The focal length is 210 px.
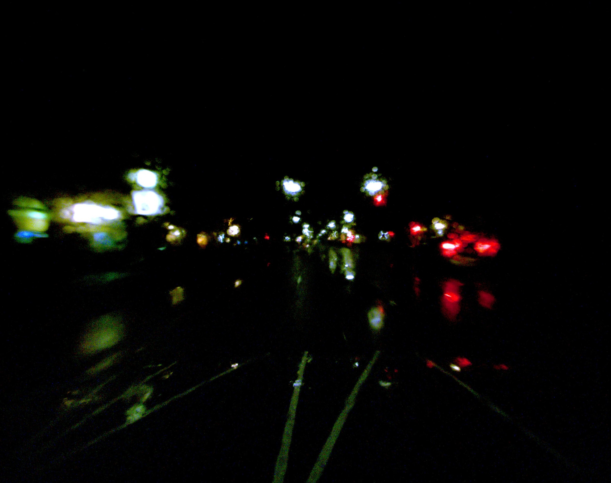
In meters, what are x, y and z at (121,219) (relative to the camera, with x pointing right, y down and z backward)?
(-11.49, -1.49, -13.29)

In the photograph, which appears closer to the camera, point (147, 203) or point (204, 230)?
point (147, 203)

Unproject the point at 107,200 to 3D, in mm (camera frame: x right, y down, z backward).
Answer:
(-11146, -2431, -12003)

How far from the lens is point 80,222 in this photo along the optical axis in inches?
428

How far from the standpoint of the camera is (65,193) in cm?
1053

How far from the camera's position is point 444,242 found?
410 inches

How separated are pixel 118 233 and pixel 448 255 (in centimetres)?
2004

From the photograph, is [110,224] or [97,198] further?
[110,224]

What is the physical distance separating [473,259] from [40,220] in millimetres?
22976

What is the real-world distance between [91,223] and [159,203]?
158 inches

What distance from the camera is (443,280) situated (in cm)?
906

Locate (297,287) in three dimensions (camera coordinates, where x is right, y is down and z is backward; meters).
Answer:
(-0.36, 1.64, -8.08)

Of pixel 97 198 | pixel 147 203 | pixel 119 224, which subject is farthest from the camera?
pixel 119 224

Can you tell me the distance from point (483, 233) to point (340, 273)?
65.7 feet

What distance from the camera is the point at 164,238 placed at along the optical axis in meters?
17.5

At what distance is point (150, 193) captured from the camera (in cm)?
1015

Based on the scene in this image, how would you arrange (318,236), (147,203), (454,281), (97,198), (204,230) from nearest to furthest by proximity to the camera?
(454,281), (147,203), (97,198), (204,230), (318,236)

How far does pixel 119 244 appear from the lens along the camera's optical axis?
1332cm

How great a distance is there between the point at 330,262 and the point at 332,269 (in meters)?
3.19

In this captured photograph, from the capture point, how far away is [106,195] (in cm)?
1183

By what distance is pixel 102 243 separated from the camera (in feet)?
46.8

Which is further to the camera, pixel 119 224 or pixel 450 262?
pixel 119 224

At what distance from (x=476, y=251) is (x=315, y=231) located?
2796 cm
